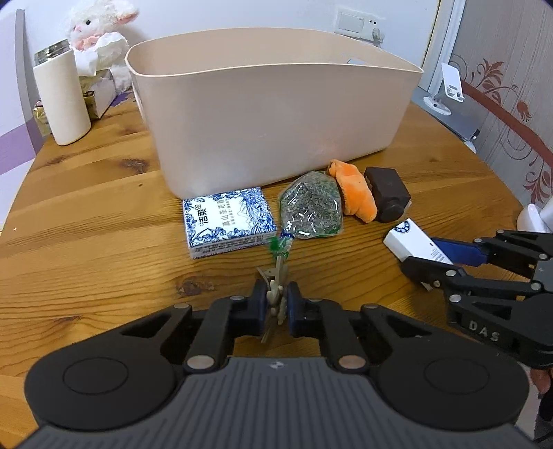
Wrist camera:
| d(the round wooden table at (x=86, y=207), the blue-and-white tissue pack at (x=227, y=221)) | 6in |
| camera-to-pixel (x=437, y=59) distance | 26in |
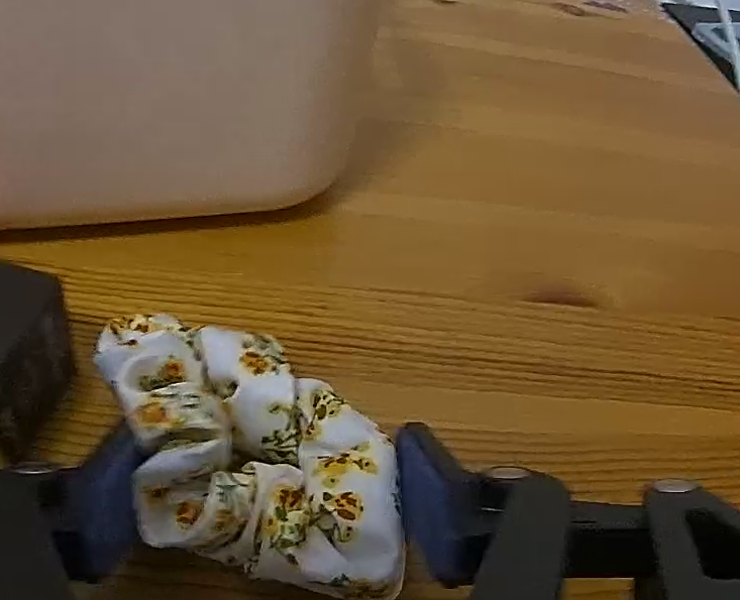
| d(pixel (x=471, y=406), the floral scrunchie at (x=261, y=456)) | 3in |
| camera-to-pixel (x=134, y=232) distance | 9in |
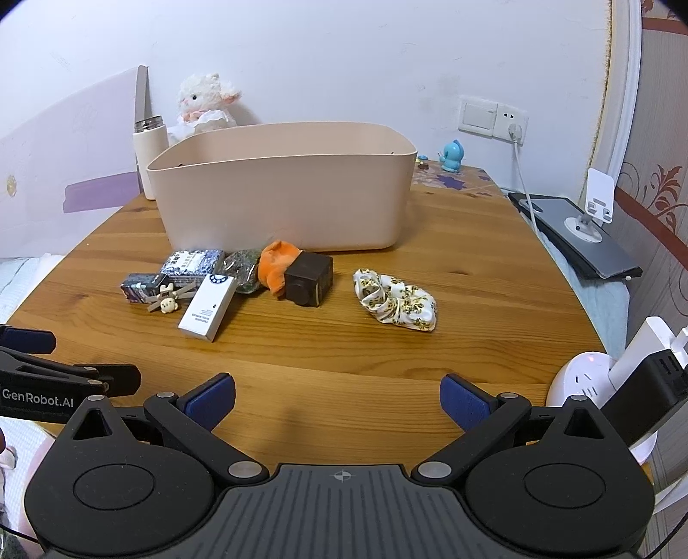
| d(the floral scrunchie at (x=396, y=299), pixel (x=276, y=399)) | 5in |
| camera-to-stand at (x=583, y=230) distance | 21in |
